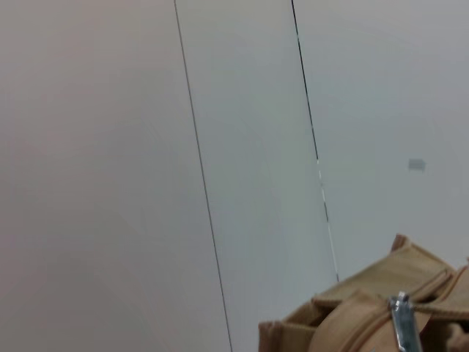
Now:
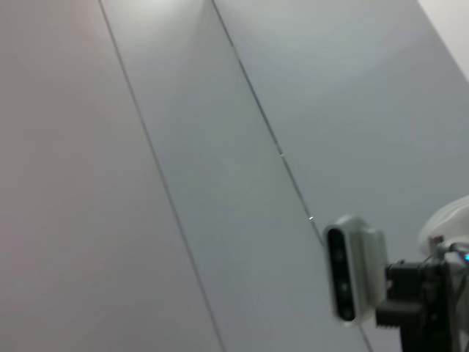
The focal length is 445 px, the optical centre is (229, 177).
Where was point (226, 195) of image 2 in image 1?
[236, 55]
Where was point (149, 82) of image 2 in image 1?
out of view
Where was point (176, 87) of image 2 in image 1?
out of view
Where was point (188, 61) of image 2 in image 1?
out of view
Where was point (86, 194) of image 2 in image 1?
[100, 14]
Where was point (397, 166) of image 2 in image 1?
[413, 65]
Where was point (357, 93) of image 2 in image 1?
out of view
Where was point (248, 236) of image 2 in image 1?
[249, 103]
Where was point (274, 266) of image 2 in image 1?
[267, 138]
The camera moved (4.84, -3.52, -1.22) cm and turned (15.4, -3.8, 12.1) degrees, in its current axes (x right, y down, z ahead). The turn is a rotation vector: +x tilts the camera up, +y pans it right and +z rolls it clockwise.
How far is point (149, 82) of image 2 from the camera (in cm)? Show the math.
In image 1: out of view, so can't triangulate
Depth by eye ≈ 80.7 cm
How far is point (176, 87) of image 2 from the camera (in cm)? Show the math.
In image 1: out of view, so can't triangulate
Depth by eye ≈ 86.3 cm
